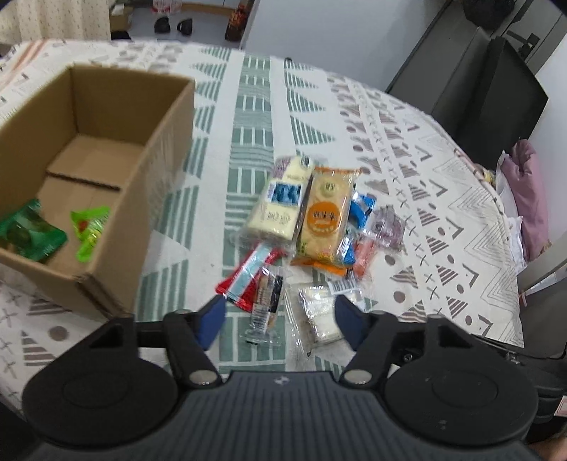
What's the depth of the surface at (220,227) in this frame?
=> 9.7 inches
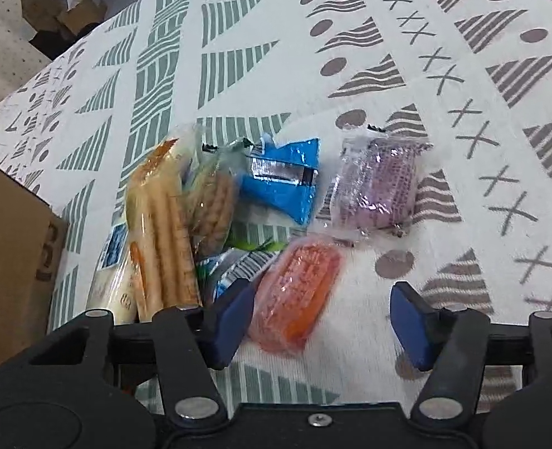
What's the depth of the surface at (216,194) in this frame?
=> 8.3 inches
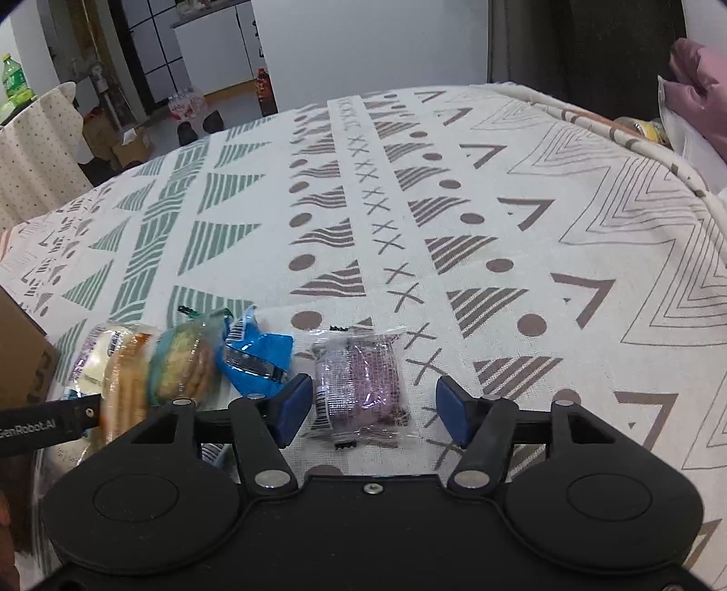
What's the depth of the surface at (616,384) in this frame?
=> 5.5 inches
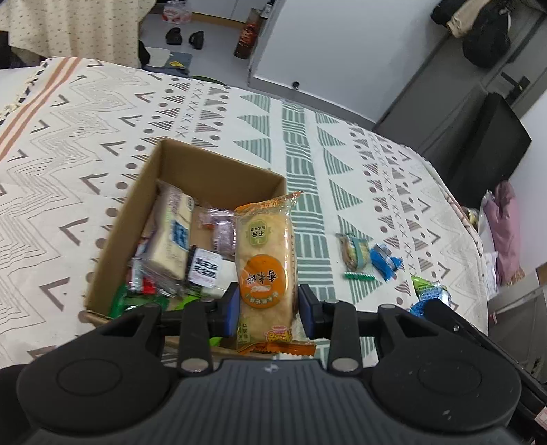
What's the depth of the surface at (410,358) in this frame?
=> 2.2 inches
